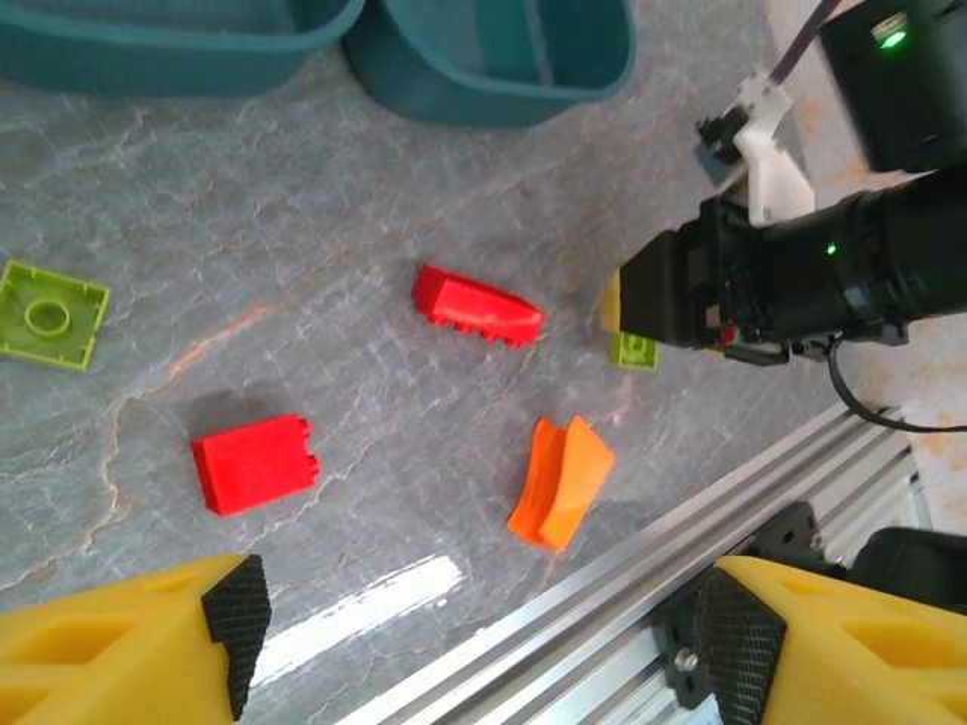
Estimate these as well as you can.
If one sentence says the green square is not left of centre and another says the green square is not right of centre, which sentence is correct, the first or the second? the second
To close the sideways distance to the green square, should the arm shift left or right as seen by the wrist camera? left
